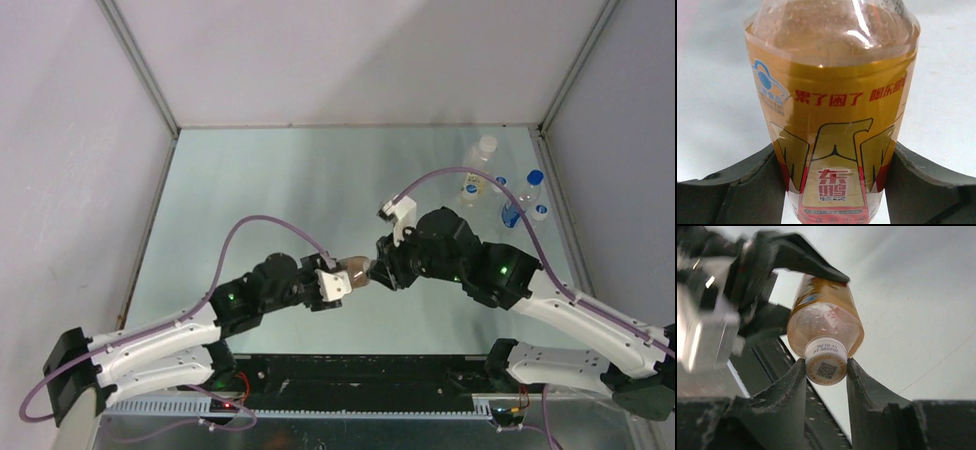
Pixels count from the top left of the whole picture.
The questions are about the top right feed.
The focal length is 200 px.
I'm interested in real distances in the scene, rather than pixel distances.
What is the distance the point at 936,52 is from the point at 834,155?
0.816ft

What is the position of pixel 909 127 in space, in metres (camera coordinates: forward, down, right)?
(0.256, 0.021, 0.109)

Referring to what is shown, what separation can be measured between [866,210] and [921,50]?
237 millimetres

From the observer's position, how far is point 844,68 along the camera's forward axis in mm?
60

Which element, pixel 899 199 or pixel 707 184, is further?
pixel 899 199

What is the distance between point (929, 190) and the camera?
60 mm

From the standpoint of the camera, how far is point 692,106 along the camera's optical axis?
48.7 centimetres

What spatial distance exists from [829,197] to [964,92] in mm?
226

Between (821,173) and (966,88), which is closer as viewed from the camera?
(821,173)

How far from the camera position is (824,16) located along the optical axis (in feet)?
0.200

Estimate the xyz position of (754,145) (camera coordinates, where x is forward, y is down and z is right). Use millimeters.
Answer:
(373, 61, -129)

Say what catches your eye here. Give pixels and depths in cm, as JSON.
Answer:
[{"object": "red-orange label", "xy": [833, 154], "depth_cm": 8.3}]

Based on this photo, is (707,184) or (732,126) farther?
(732,126)

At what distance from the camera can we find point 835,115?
0.071 metres

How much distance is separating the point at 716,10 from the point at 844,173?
59.7 cm

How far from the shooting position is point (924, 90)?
0.257 meters

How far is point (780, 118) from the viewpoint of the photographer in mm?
78

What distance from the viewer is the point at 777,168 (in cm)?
11.2
